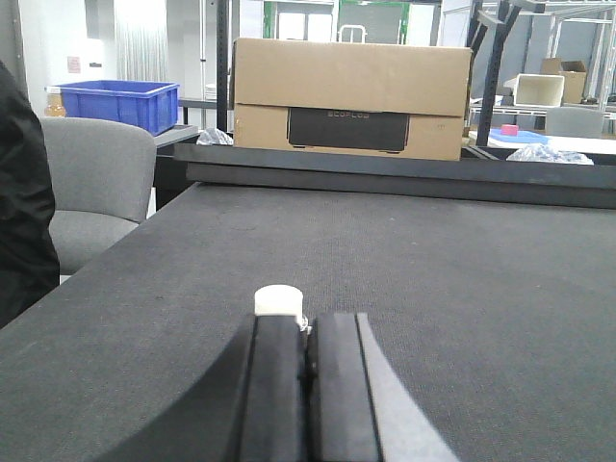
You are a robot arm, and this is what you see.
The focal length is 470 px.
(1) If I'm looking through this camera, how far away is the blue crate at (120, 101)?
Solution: 140.4 cm.
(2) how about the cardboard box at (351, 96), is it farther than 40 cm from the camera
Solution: Yes.
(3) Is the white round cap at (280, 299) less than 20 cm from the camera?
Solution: No.
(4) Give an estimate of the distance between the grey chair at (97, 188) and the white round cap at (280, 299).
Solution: 96.3 cm.
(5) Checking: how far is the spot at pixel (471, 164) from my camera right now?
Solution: 92.9 cm.
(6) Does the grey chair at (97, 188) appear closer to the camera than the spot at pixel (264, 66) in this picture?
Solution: No.
